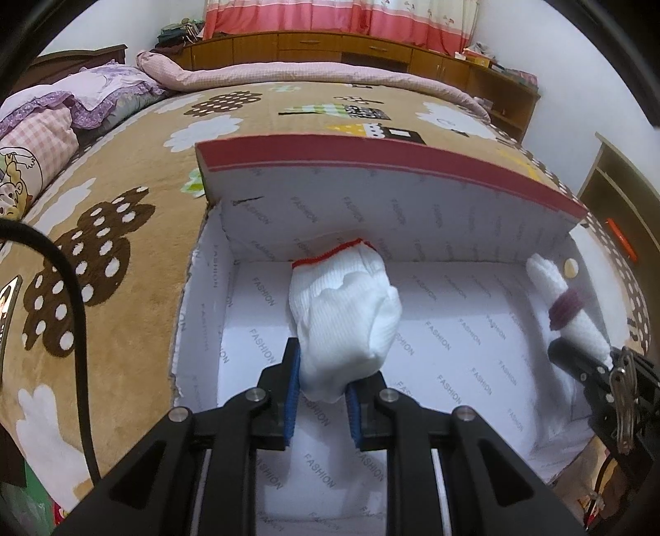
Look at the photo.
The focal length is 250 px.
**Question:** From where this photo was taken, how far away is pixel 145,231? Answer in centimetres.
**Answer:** 19.8 cm

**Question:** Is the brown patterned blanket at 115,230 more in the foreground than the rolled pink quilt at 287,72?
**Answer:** Yes

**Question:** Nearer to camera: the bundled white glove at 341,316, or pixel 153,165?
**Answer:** The bundled white glove at 341,316

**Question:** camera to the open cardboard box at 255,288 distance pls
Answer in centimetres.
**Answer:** 15.5 cm

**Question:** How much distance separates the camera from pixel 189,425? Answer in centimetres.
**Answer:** 5.9 cm

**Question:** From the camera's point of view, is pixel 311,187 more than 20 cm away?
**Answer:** No

